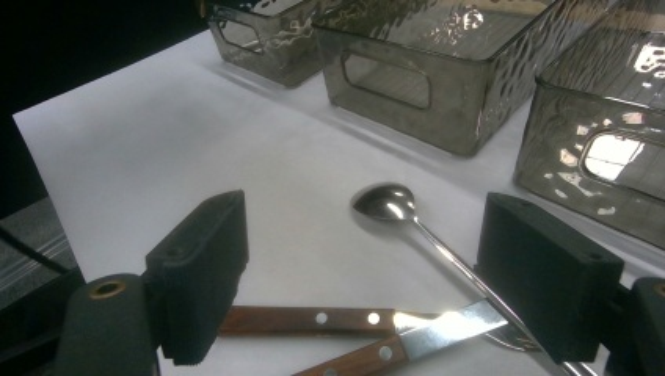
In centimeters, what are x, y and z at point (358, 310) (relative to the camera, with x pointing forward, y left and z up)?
(17.5, -1.4, -6.3)

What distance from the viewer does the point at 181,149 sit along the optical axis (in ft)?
1.052

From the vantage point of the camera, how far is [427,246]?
0.676ft

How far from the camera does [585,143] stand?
0.569 ft

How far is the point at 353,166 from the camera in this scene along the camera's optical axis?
0.265 m

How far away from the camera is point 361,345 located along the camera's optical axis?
17.2cm

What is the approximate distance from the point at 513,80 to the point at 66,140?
438 mm

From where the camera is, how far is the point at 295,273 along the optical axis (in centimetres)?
20.8

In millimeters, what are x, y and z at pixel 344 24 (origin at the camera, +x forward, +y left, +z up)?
(305, -11, 147)

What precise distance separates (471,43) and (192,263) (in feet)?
1.284

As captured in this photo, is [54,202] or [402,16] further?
[402,16]

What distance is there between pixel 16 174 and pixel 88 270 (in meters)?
1.272

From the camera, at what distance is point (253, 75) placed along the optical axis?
400mm

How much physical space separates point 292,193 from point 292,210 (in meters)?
0.017

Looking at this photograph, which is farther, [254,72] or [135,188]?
[254,72]

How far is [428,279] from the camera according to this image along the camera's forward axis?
0.192m

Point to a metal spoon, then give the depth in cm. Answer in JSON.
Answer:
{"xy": [385, 202], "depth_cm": 22.3}
